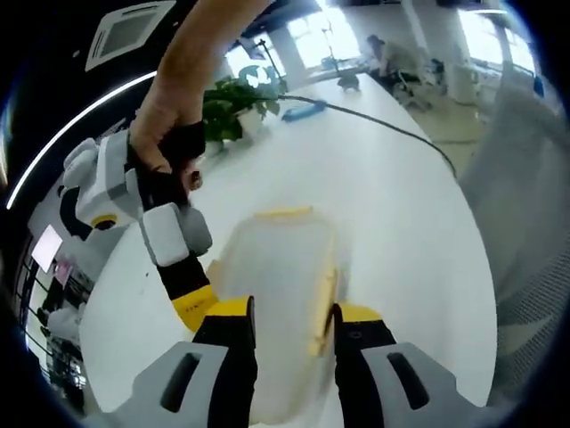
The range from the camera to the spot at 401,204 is 21.8 cm.
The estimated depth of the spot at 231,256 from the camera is 27.2 cm.
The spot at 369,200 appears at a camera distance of 24.6 cm.
